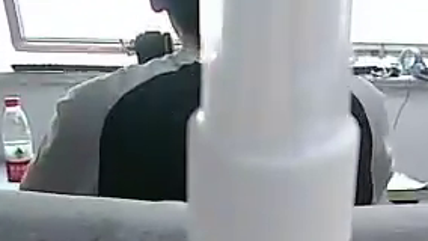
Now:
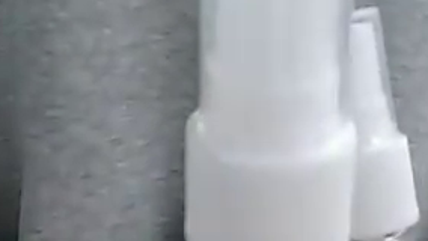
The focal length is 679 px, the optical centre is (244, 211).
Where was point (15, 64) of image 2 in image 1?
out of view
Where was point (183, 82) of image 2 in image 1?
out of view
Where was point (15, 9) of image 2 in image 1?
out of view
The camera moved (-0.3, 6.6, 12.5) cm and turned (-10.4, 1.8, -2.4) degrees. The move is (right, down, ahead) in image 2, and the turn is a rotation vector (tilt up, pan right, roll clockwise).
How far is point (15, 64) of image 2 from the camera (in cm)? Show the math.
Same point in image 1: out of view, so can't triangulate
Depth ≈ 29.0 cm
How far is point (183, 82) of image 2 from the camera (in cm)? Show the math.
Same point in image 1: out of view, so can't triangulate
Depth ≈ 29.7 cm
